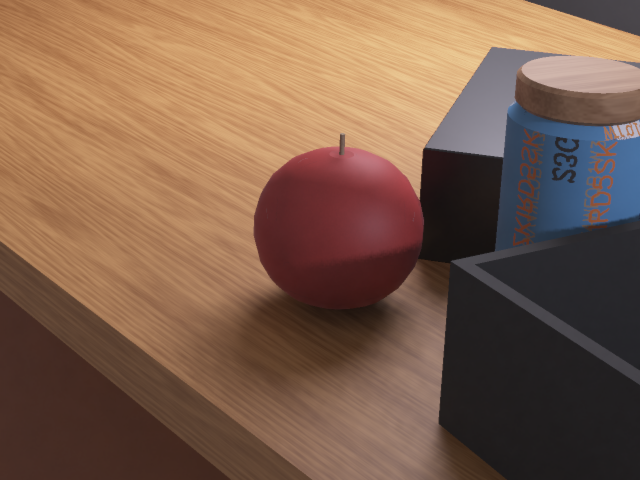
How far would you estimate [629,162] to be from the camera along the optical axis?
0.645m

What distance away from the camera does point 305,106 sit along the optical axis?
100.4cm

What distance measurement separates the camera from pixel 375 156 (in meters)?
0.702

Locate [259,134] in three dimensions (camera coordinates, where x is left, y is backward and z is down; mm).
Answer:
(39, -948, -68)

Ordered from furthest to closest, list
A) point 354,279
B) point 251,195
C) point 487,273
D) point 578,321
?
1. point 251,195
2. point 354,279
3. point 578,321
4. point 487,273

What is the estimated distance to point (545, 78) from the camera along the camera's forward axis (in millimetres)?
649

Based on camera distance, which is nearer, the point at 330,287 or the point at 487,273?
the point at 487,273

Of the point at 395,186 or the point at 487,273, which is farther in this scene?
the point at 395,186

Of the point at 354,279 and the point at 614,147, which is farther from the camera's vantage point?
the point at 354,279

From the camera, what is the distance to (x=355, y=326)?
0.699 m

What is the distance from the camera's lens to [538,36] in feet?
3.906

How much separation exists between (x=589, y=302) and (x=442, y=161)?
0.148m

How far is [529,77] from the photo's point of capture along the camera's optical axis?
650 mm

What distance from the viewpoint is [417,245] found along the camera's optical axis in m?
0.697

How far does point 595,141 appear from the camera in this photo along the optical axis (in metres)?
0.636

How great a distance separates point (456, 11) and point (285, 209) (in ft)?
2.028

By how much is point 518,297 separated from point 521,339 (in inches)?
0.64

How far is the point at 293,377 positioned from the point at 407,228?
9.2cm

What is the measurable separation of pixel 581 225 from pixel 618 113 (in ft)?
0.172

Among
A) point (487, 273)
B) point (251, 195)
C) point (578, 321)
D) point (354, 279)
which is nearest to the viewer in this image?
point (487, 273)

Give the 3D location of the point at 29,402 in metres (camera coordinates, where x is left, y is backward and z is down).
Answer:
(0.293, -1.482, 0.164)

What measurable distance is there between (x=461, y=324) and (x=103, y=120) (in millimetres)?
437

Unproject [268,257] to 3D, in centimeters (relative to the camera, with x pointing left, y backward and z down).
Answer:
(2.4, -69.2, 0.8)
